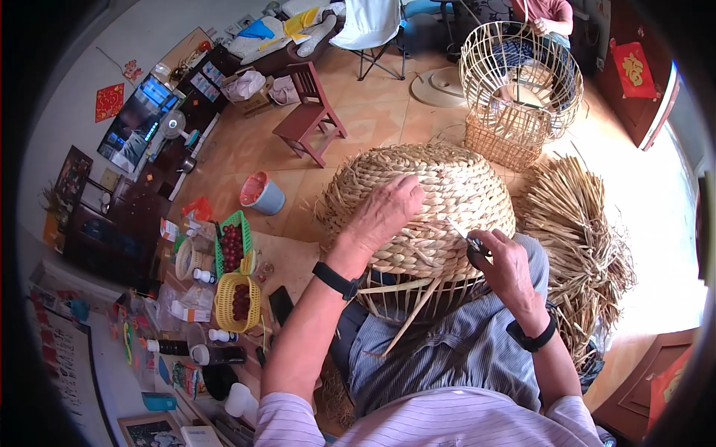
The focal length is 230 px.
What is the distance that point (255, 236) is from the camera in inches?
30.83

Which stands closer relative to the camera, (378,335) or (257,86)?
(378,335)

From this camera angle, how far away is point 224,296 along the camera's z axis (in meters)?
0.68

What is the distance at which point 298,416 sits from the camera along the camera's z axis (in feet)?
0.68

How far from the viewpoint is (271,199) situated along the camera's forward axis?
1.25 m

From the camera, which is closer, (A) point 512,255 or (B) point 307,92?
(A) point 512,255

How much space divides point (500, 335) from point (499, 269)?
18.7 cm

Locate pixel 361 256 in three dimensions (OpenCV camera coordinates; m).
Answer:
(-0.003, 0.040, 0.338)

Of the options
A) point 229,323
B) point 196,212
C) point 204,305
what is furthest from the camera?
point 196,212

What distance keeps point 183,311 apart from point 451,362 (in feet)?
2.82

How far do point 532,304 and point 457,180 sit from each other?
275 mm

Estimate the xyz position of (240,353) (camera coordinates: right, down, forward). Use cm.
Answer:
(-40.7, 41.5, 59.4)

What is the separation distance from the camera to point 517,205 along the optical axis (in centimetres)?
86.1

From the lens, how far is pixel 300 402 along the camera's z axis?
23.0 centimetres

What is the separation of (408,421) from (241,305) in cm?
66.4

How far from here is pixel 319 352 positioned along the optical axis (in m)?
0.30

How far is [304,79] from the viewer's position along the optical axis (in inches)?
41.37

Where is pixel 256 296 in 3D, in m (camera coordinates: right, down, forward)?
(-0.334, 0.211, 0.637)

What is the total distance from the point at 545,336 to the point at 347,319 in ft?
1.48

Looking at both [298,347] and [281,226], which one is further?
[281,226]

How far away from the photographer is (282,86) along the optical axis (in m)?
1.66

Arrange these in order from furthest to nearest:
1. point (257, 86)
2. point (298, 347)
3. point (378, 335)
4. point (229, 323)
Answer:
point (257, 86)
point (229, 323)
point (378, 335)
point (298, 347)

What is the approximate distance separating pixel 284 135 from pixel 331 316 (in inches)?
45.75
